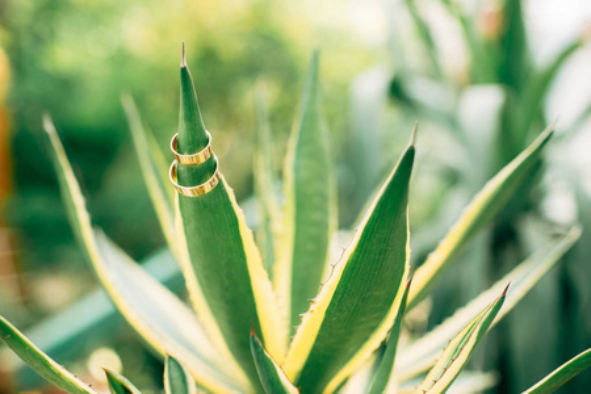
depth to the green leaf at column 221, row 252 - 36.4 cm
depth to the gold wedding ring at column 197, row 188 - 33.8 cm
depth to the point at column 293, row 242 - 47.1 cm
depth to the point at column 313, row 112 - 48.6 cm
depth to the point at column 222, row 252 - 36.4 cm
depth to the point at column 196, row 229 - 35.9 cm
